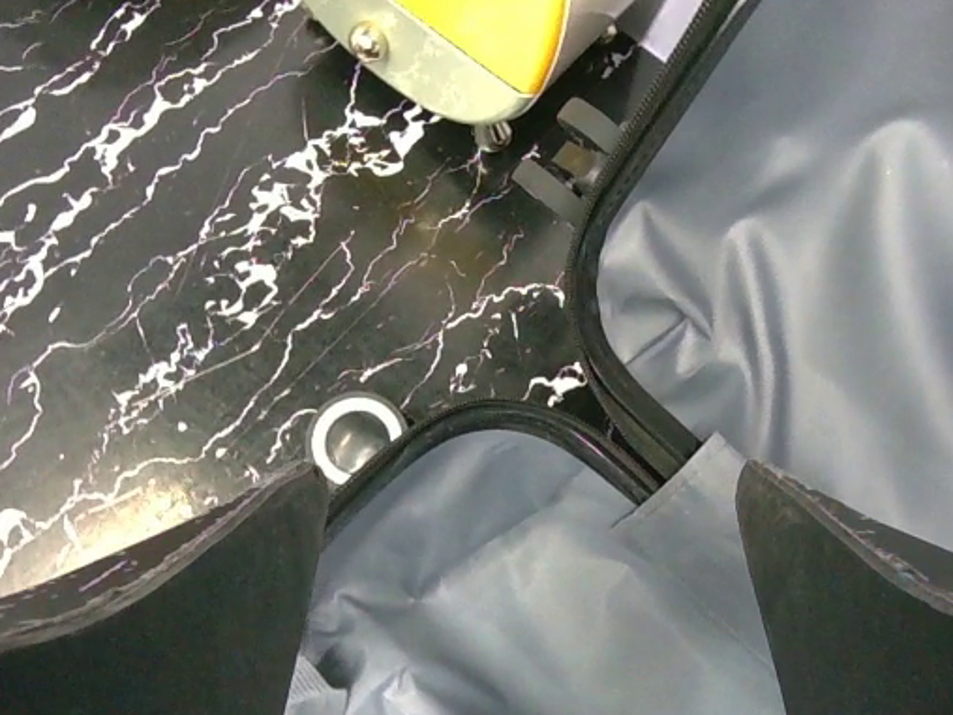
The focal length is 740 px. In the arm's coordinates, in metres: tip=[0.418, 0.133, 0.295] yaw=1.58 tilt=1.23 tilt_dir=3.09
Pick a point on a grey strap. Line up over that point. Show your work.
Grey strap: pixel (314, 712)
Where the gripper would land: (458, 594)
Error right in the picture ≈ -0.068 m
Error up in the picture ≈ -0.057 m
Picture right, in the arm's axes = (cos(yaw), sin(yaw)) = (cos(1.58), sin(1.58)) = (-0.009, 1.000)
Picture up, in the arm's axes = (-sin(yaw), cos(yaw)) = (-1.000, -0.009)
Move = error right × picture right + error up × picture up = -0.068 × (-0.009, 1.000) + (-0.057) × (-1.000, -0.009) = (0.058, -0.067) m
Target = tip + move = (0.418, 0.133) + (0.058, -0.067) = (0.476, 0.066) m
Distance to move = √(0.058² + (-0.067)²) = 0.089 m
Lined up before moving (within 0.02 m)? 0.089 ≥ 0.02, so no
